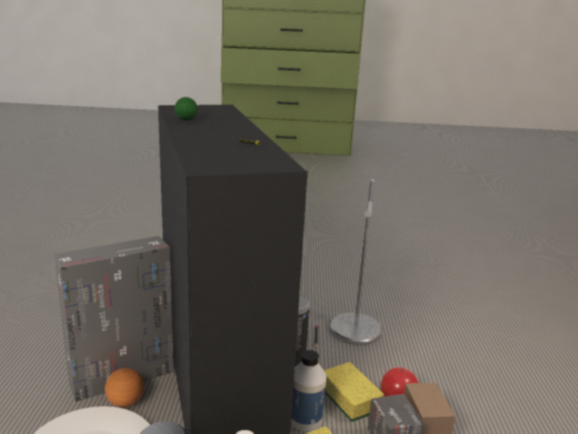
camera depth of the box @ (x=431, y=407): 94.0cm
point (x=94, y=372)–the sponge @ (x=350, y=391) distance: 47.7cm
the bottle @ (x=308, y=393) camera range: 93.6cm
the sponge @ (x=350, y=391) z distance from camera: 101.4cm
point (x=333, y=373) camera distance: 106.1cm
